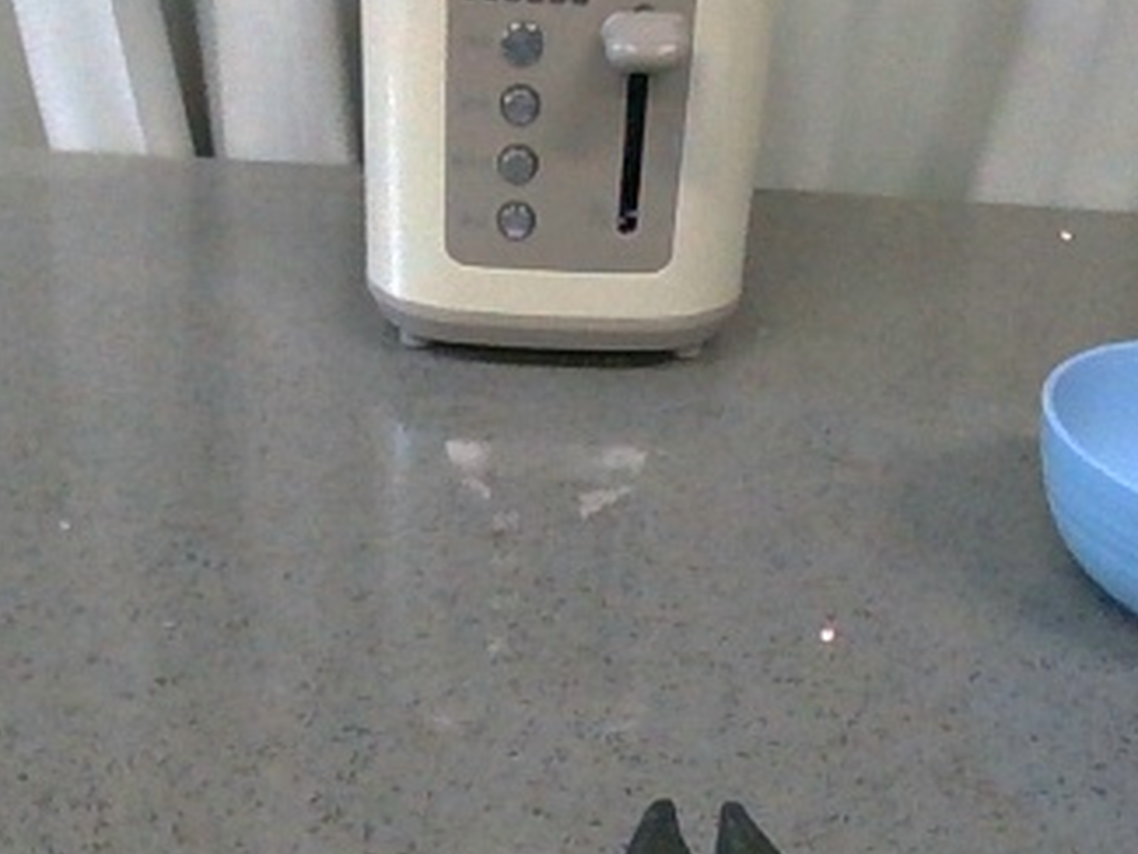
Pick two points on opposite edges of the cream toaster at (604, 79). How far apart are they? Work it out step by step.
Real size ≈ 14.2 cm
Opposite edges: (365, 70), (764, 86)
Size in pixels = √((764 - 365)² + (86 - 70)²) = 399 px
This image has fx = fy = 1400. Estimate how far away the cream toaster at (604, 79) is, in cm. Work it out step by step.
Distance = focal length · real size / size in pixels = 1400 · 14.2 / 399 = 49.8 cm
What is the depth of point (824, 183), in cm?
76.1
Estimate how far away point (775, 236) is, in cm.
70.9
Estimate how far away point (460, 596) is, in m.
0.412
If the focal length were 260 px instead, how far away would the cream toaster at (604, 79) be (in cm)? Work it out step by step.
Distance = focal length · real size / size in pixels = 260 · 14.2 / 399 = 9.3 cm
